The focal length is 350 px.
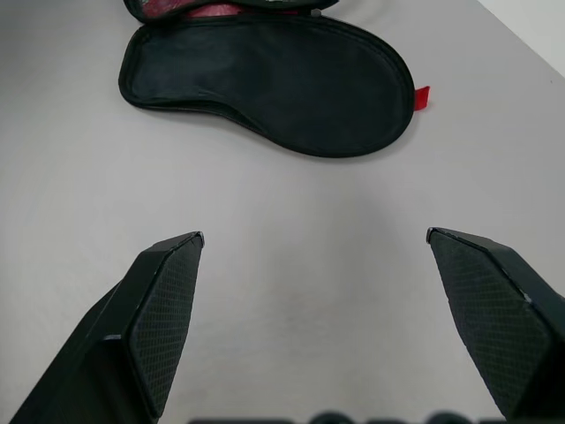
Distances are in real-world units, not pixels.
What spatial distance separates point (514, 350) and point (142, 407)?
2.82 inches

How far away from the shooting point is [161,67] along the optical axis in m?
0.303

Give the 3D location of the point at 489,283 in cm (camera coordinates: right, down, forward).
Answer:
(4.5, 1.5, 7.4)

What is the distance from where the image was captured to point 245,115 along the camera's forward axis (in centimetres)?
28.3

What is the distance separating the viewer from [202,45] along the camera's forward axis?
32.0 cm

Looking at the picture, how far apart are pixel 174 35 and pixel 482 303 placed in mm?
341

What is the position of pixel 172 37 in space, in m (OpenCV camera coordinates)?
(-0.099, -0.163, 0.322)

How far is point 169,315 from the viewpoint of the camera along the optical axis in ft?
0.247

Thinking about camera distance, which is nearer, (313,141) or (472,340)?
(472,340)

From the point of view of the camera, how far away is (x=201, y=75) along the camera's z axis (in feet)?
0.987

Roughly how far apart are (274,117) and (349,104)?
75 mm

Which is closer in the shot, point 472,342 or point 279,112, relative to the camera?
point 472,342

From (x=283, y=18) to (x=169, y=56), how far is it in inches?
5.05

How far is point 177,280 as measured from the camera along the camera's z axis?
3.23 inches

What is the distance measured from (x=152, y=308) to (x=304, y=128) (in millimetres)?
249

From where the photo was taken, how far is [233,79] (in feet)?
0.998

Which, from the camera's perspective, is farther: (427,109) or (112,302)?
(427,109)

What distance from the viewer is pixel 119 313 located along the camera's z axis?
0.062 meters

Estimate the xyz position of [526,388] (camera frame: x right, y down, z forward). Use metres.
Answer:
(0.046, 0.032, 0.063)

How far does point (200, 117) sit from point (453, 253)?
0.255 m

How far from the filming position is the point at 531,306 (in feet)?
0.203
